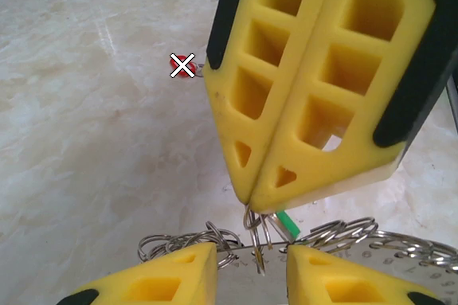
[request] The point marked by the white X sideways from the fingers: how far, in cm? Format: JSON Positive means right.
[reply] {"right_cm": -8.9}
